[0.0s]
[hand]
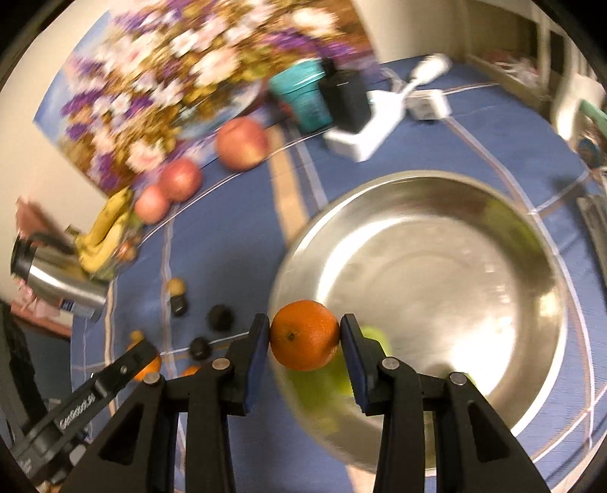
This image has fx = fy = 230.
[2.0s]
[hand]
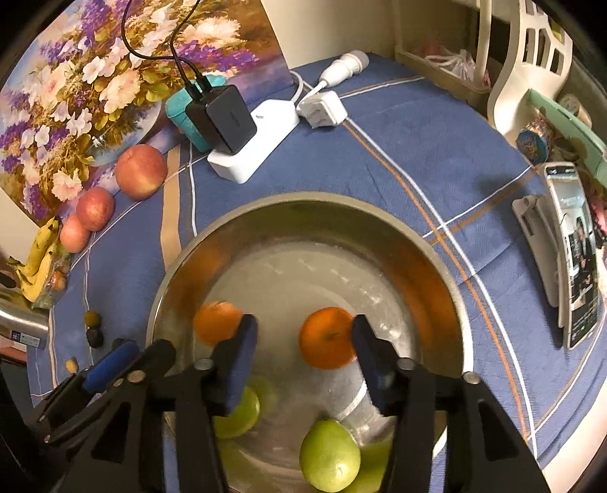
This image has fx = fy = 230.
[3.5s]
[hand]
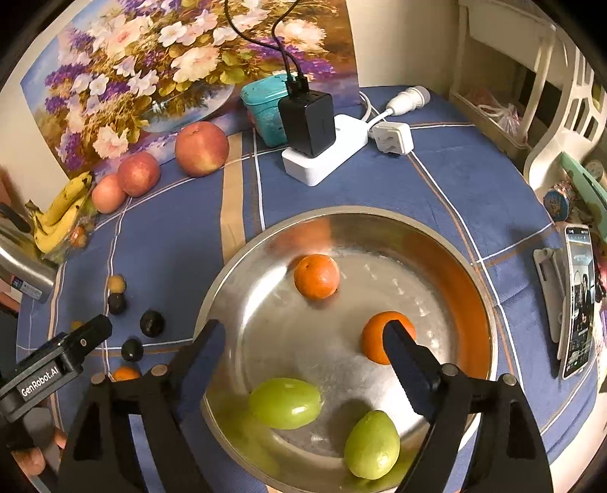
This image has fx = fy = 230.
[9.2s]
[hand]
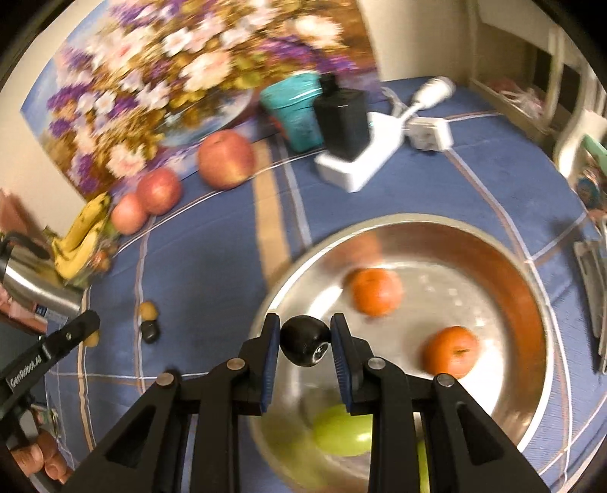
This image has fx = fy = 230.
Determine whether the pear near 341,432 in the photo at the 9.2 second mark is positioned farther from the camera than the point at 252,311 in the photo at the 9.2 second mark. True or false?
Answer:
False
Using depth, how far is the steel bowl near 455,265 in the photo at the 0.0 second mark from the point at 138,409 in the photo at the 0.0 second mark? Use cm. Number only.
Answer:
21.5
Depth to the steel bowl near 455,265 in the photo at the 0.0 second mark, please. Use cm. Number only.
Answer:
16.1
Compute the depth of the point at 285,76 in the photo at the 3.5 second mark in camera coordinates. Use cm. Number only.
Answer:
24.2
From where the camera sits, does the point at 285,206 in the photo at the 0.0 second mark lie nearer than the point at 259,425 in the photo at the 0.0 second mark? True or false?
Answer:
False
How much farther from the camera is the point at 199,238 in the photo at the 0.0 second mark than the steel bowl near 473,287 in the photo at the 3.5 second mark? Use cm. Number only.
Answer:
14.7
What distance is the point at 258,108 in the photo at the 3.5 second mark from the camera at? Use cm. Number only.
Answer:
23.5
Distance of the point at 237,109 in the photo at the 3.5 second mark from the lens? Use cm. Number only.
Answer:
30.1
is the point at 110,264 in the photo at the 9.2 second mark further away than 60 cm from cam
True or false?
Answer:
False
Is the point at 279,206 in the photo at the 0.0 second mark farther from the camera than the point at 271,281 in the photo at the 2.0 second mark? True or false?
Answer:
True
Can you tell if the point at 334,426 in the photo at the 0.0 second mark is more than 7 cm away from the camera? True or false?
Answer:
True
